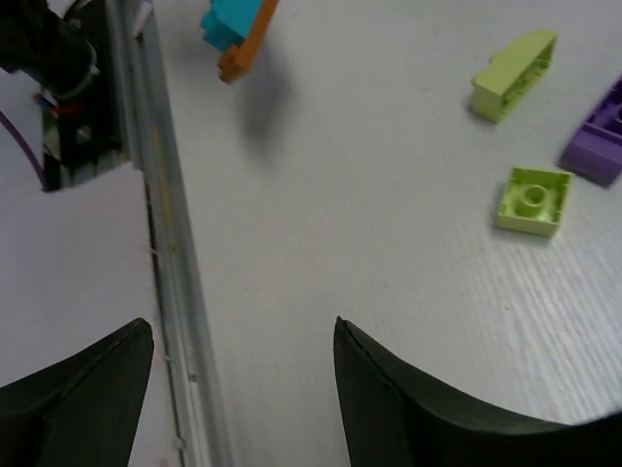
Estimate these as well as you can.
The purple brick seen at (594,154), left of the hand or right of it?
Options: left | right
Answer: right
Depth to the purple brick seen at (594,154), please.
Options: 436 mm | 246 mm
Answer: 246 mm
how much further does the gripper need to advance to be level with the cyan lego seen at (227,23)
Options: 344 mm | 198 mm
Answer: 198 mm
sideways move needed to align with the cyan lego seen at (227,23) in mm?
Answer: left by 15 mm
